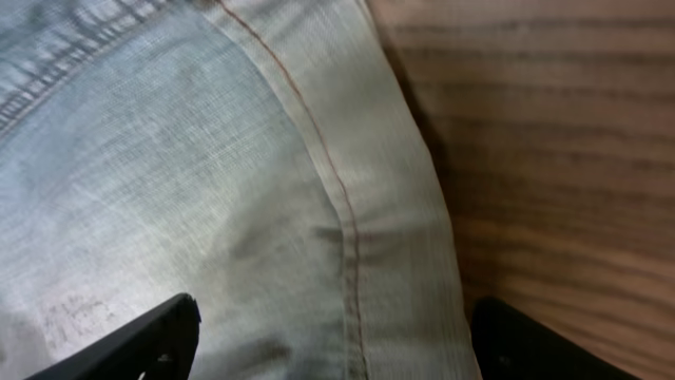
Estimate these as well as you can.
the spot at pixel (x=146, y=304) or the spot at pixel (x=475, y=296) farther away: the spot at pixel (x=146, y=304)
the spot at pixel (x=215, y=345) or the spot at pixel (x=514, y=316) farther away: the spot at pixel (x=215, y=345)
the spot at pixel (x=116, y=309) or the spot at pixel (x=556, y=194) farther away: the spot at pixel (x=116, y=309)
